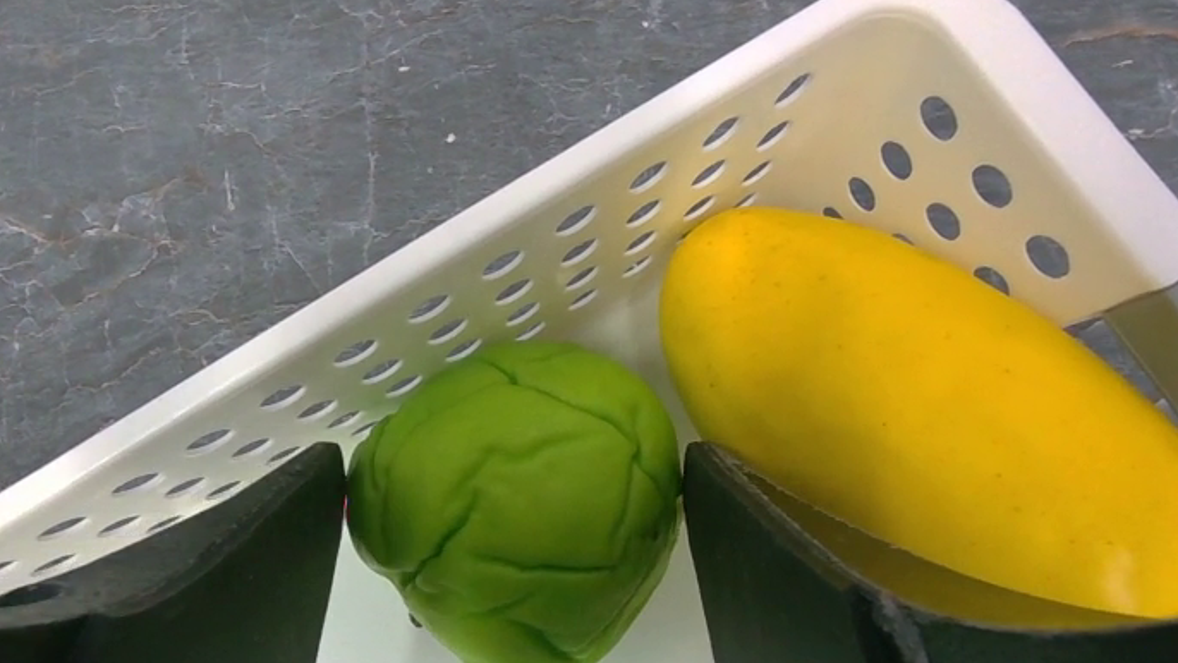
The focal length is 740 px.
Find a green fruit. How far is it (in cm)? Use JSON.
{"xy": [517, 474], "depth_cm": 12.6}
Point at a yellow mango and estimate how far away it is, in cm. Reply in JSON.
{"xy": [902, 395], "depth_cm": 11.6}
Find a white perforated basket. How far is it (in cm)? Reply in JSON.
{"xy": [902, 114], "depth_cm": 13.3}
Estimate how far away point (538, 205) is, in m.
0.118
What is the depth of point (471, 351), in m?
0.155
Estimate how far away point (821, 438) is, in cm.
12.3
